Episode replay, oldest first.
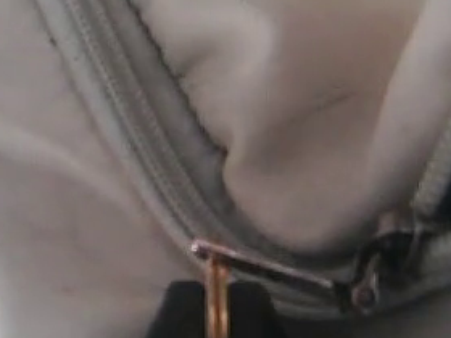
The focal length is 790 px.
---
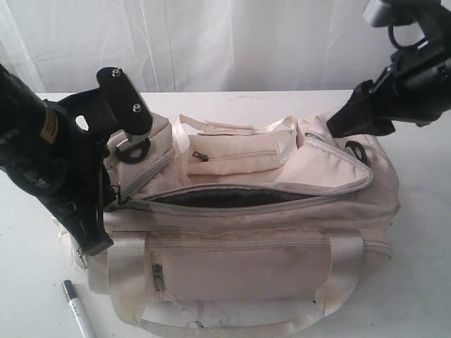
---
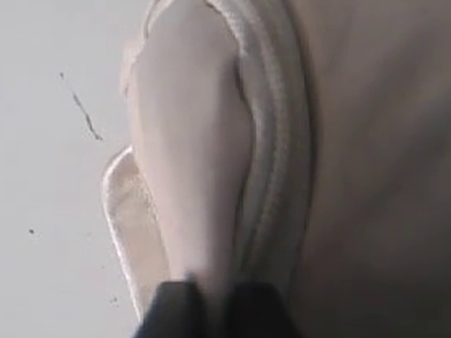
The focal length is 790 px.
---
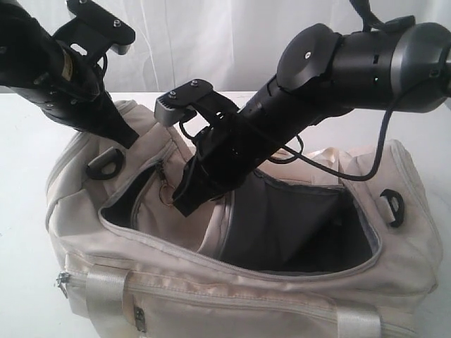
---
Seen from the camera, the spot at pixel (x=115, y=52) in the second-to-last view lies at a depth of 0.367 m.
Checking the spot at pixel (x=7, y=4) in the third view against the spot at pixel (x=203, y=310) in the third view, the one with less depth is the spot at pixel (x=203, y=310) in the third view.
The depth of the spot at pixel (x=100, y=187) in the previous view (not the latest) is 0.354 m.
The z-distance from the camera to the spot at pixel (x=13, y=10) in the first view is 0.163 m.
